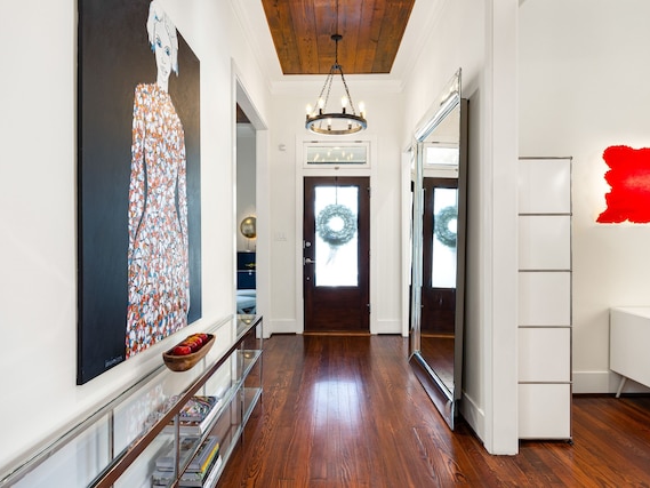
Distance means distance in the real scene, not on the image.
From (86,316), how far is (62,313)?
9 centimetres

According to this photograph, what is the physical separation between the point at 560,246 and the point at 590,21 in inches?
78.0

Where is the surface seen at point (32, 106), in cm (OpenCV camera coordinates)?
(-76, -35, 106)

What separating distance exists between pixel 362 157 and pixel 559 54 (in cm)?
254

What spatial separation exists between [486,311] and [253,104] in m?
3.03

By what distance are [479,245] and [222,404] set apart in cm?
174

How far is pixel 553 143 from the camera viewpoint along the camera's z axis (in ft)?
10.5

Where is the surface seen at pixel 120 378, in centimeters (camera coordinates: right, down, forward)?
(-76, 50, 151)

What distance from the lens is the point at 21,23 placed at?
1030mm

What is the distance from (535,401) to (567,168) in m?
1.41

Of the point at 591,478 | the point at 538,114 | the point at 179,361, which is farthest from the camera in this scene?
the point at 538,114

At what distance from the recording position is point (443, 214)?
3121mm

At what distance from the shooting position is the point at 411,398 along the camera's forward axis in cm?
315

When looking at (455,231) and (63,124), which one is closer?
(63,124)

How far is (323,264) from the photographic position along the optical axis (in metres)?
5.34

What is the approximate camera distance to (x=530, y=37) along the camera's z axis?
318 centimetres

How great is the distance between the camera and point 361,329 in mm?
5330

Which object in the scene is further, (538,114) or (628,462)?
(538,114)

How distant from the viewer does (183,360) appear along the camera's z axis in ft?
5.55

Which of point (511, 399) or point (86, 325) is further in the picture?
point (511, 399)

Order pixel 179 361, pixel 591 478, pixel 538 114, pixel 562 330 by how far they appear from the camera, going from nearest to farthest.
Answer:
pixel 179 361 < pixel 591 478 < pixel 562 330 < pixel 538 114

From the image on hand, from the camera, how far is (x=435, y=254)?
10.8ft

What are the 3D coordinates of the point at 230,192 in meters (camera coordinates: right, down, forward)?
(-0.72, -0.39, 3.12)
